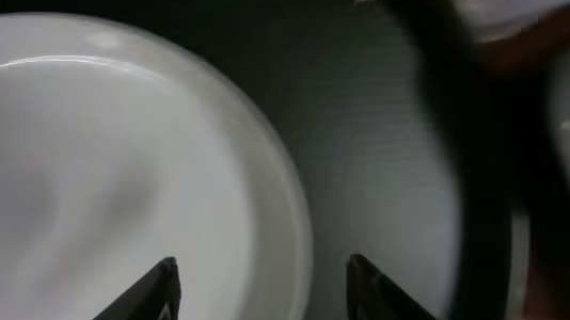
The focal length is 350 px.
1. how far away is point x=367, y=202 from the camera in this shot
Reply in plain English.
The depth is 0.173 m.
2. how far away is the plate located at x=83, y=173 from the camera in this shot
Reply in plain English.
The depth is 0.138 m.
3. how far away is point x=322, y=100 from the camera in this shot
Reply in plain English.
The depth is 0.162 m.
